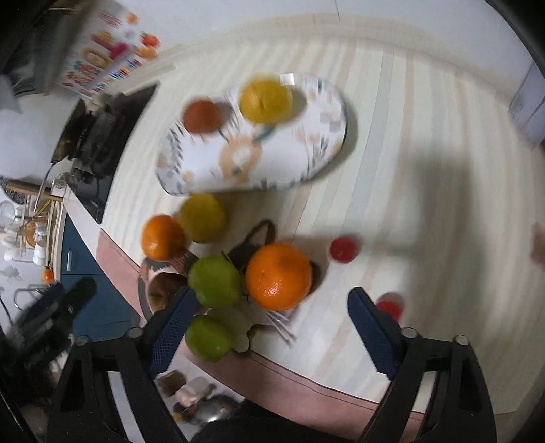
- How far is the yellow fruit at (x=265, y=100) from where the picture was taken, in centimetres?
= 19.3
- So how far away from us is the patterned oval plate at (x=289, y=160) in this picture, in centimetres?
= 23.0
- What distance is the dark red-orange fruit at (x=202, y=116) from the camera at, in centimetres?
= 23.3
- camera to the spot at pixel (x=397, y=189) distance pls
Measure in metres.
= 0.192
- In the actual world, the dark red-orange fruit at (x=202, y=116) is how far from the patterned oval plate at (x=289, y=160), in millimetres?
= 130
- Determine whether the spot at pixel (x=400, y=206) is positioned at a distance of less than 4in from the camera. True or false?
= False.
